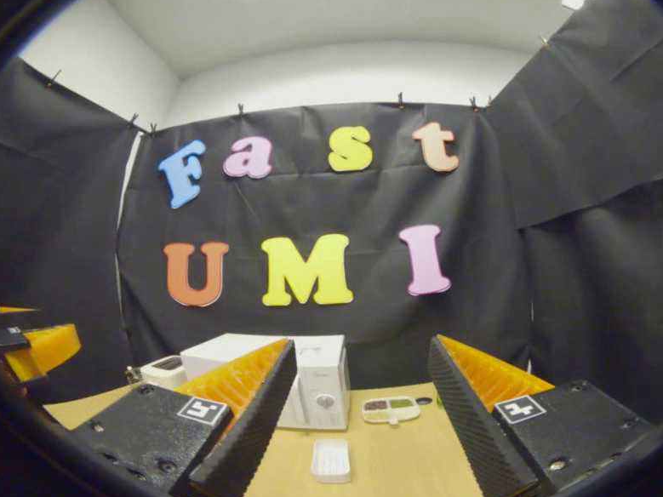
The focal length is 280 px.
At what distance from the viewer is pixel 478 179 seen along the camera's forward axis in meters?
1.043

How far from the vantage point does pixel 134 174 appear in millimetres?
1112

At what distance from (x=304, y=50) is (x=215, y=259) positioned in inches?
85.70

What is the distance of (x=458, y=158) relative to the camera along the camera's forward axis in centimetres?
106.6

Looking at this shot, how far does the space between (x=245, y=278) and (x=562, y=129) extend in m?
1.377

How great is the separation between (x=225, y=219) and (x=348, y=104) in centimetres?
85.1

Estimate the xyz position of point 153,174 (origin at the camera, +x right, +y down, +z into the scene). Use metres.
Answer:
(-0.917, -0.409, 1.126)

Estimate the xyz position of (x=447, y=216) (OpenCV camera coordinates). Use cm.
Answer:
(46.3, -14.2, 101.7)

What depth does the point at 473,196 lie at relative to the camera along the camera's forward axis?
1.029 m

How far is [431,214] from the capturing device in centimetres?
103.5

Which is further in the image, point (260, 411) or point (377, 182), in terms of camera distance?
point (377, 182)

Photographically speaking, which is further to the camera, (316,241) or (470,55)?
(470,55)

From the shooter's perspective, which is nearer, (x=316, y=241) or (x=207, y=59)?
(x=316, y=241)

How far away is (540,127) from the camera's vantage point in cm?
71.6

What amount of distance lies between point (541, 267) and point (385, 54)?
2.177 m

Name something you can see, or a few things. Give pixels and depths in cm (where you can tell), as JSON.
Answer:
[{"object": "small white ribbed tray", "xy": [331, 460]}, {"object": "cream compartmented dish", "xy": [390, 409], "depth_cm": 65.0}]

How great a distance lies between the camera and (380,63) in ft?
5.580

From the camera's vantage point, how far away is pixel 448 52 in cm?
167.1
